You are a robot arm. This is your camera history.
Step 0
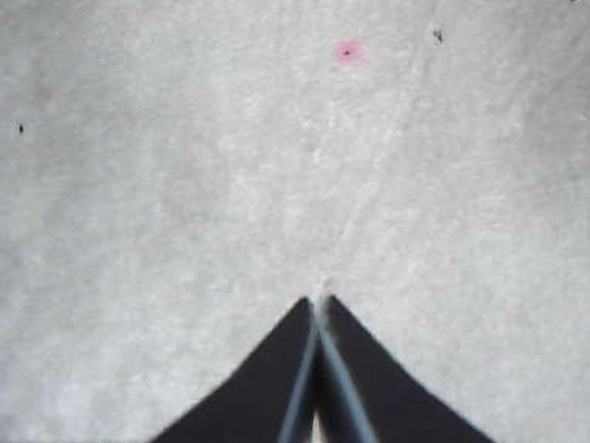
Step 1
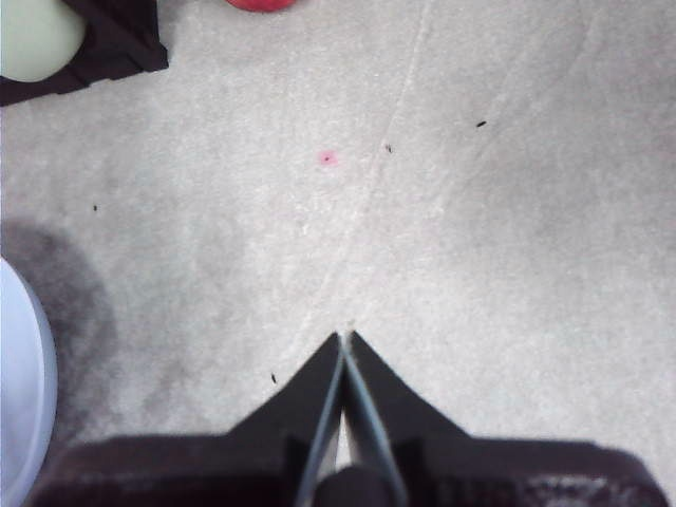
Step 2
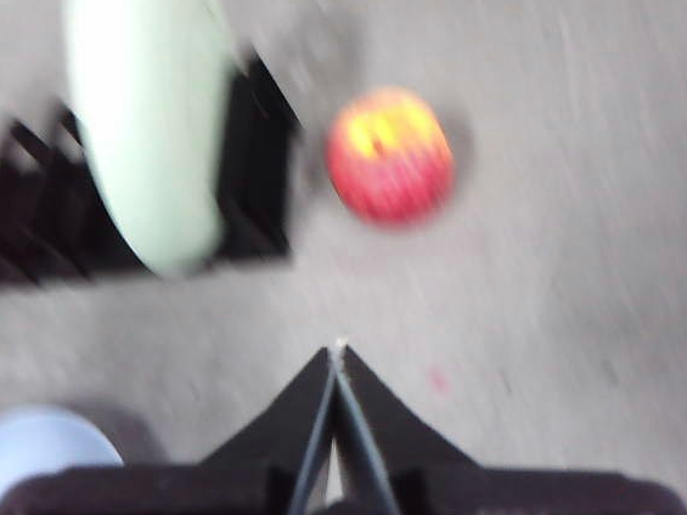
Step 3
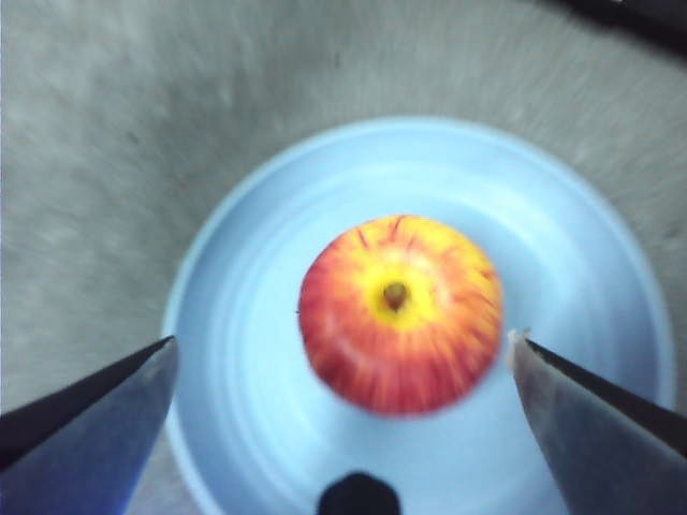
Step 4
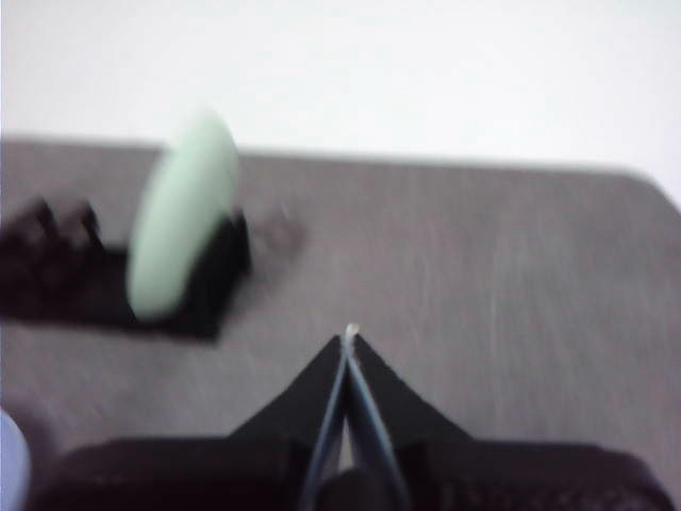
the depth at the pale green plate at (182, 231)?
36.5 centimetres
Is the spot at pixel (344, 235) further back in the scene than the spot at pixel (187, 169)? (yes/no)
Yes
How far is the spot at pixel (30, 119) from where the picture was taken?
78.6 centimetres
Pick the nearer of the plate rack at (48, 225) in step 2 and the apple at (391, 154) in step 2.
The apple
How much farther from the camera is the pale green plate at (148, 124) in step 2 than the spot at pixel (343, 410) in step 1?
13.1 centimetres
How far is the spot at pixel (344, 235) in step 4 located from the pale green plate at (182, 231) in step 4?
24.9 centimetres
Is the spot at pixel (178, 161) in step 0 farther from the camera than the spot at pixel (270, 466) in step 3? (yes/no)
Yes
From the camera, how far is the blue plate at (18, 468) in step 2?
36.8 centimetres
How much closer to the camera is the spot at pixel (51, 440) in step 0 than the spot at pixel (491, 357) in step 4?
12.4 centimetres
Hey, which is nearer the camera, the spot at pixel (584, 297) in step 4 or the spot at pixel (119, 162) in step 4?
The spot at pixel (584, 297) in step 4
